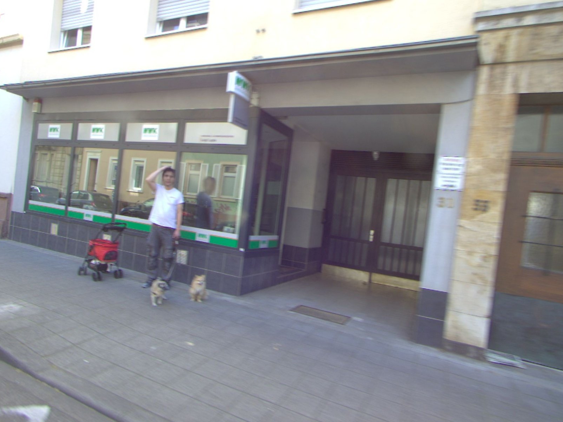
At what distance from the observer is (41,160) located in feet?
26.4

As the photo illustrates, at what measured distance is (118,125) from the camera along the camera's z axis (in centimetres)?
669

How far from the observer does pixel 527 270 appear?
4.08 metres

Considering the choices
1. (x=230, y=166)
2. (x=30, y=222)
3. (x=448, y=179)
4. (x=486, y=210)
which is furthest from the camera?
(x=230, y=166)

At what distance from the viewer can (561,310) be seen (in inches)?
155

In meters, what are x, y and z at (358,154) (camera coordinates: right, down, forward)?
(1.83, -1.29, 8.32)

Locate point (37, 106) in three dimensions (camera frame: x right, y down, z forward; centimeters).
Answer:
(-543, -224, 771)

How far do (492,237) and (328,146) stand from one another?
4.84 m

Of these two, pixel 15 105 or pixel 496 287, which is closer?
pixel 496 287

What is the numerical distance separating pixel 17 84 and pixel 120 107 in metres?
3.64

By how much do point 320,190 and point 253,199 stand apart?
10.0 feet

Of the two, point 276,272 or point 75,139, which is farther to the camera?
point 75,139

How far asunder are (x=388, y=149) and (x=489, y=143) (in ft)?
12.6

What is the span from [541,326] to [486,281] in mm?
830

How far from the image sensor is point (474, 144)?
13.2ft

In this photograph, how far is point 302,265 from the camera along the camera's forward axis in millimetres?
7848

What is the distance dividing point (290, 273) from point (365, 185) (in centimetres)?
274

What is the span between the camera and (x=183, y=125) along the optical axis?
5930 mm

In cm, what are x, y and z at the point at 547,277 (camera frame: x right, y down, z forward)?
(305, 74, 400)

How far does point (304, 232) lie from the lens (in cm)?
791

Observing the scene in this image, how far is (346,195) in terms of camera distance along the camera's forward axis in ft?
27.8

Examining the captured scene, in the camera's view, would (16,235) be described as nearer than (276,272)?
No

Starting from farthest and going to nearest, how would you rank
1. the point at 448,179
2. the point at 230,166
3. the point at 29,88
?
1. the point at 230,166
2. the point at 29,88
3. the point at 448,179
